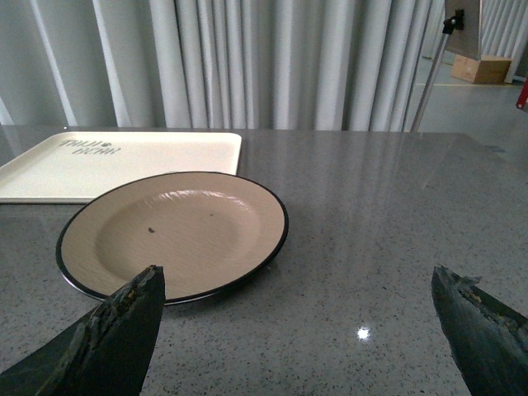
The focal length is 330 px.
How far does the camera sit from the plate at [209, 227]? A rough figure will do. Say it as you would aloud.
Thirty-seven centimetres.
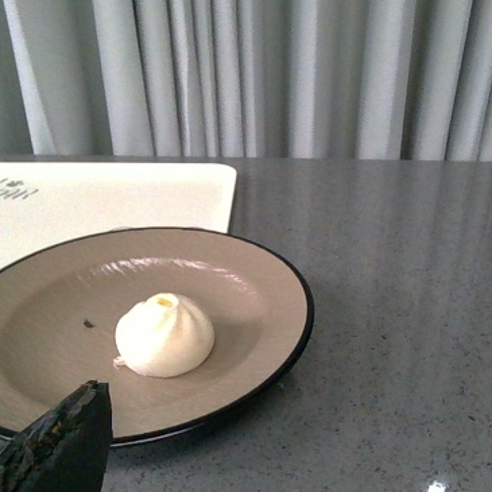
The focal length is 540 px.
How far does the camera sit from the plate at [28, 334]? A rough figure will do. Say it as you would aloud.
Thirty-four centimetres.
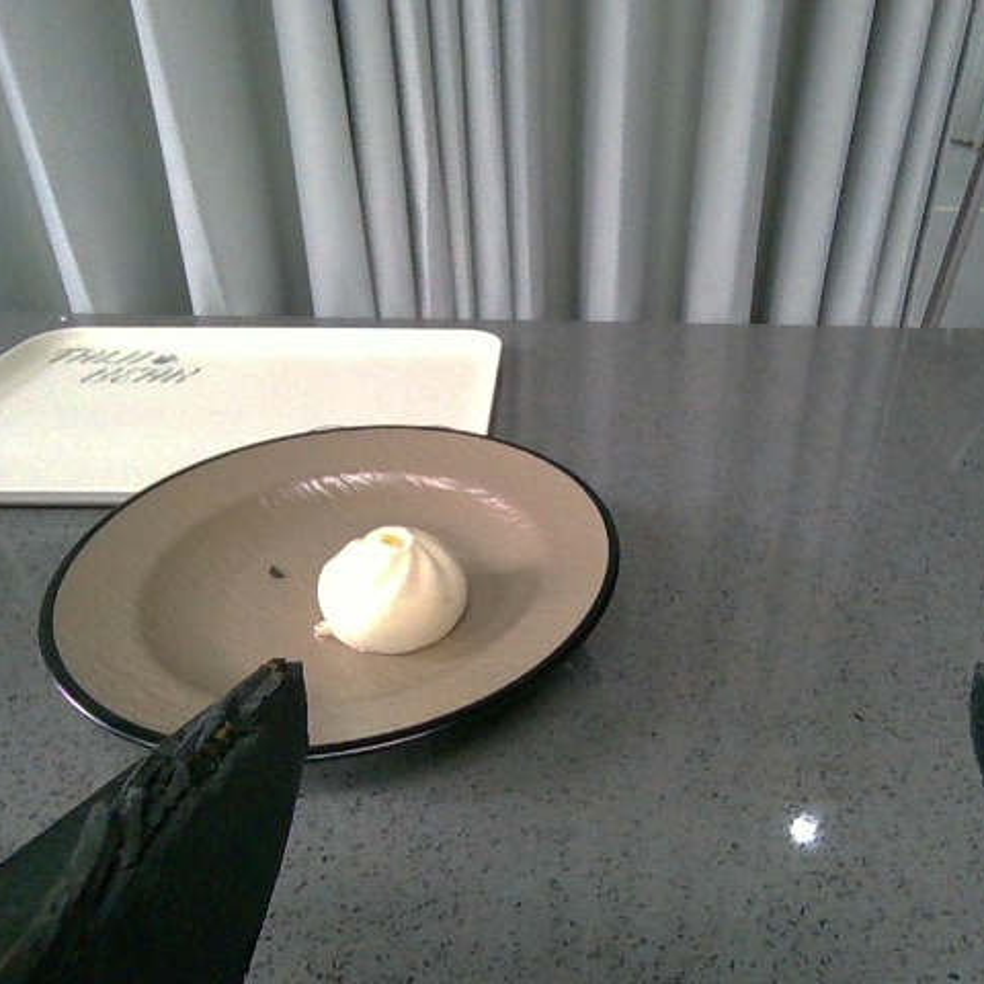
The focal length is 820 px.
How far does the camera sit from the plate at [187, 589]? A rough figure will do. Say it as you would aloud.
Thirty-four centimetres.
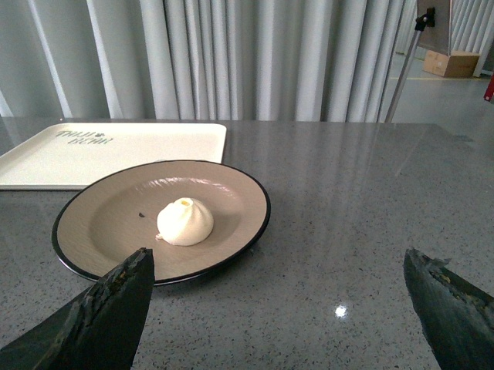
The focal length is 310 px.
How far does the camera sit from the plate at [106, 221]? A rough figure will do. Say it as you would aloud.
Thirty-four centimetres.
